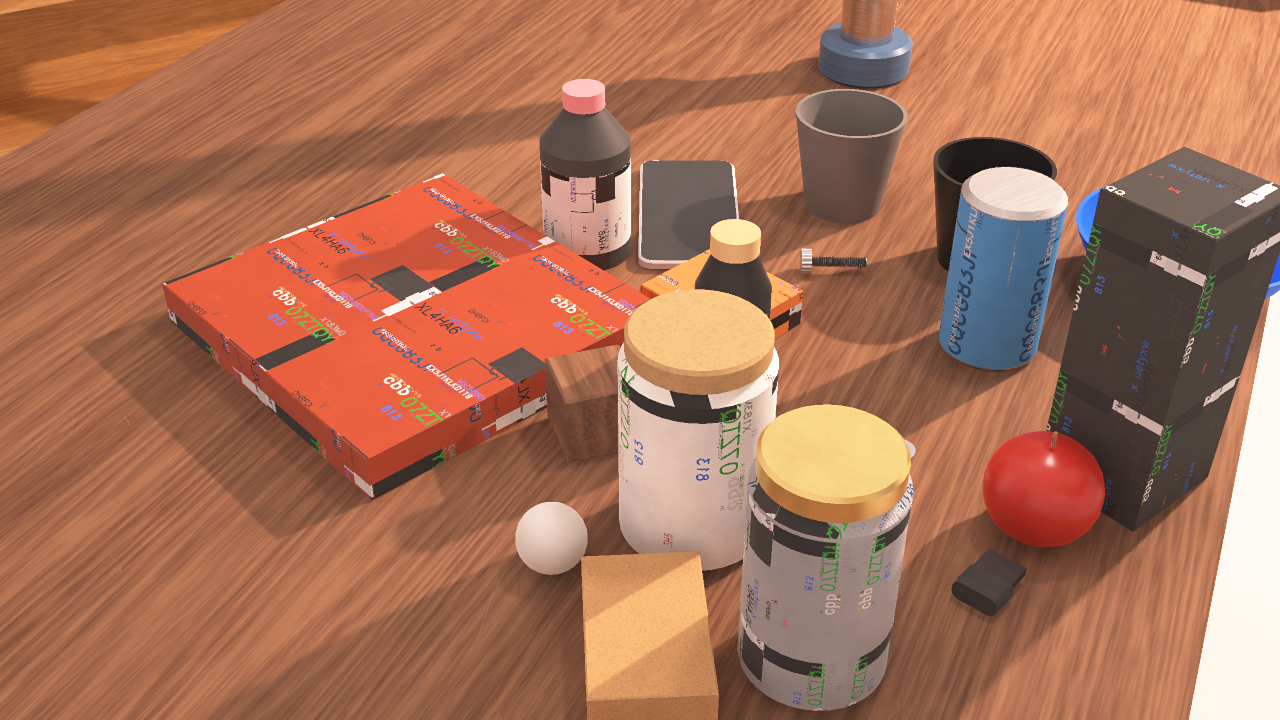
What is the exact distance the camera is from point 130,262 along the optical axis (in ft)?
3.373

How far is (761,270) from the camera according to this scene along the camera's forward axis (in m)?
0.830

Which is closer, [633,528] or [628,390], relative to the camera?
[628,390]

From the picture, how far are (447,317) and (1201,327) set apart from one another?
0.463 m

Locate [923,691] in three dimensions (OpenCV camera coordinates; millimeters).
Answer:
(144, 168, 698)

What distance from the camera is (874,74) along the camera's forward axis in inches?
49.71

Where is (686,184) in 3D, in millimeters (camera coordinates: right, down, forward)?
(37, -141, 1109)

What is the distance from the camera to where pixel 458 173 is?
114.1 cm

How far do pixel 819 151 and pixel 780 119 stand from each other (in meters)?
0.193

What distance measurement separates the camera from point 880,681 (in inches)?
27.33

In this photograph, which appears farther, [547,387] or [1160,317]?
[547,387]

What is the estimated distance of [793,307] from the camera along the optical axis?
0.947 m

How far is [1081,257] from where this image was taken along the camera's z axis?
103.5 cm

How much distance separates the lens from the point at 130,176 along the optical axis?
1.136m

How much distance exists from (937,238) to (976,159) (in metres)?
0.067

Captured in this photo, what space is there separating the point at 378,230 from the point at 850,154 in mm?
354

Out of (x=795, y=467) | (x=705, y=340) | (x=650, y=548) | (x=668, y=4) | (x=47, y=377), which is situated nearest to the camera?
(x=795, y=467)
